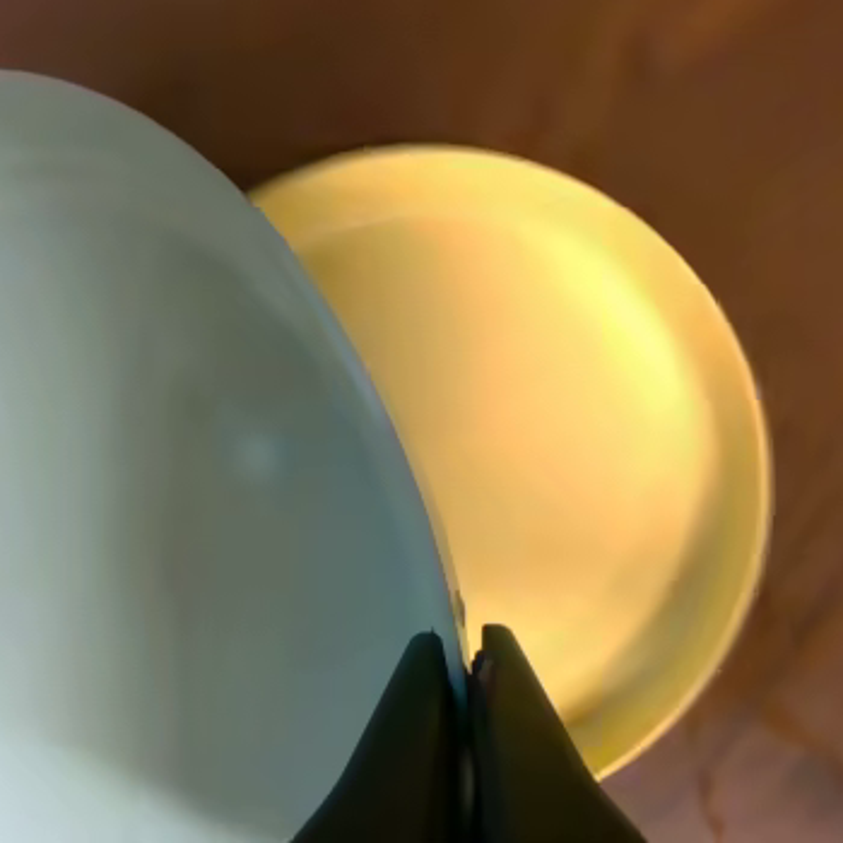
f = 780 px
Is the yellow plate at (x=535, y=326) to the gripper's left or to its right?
In this image, the yellow plate sits on the gripper's right.
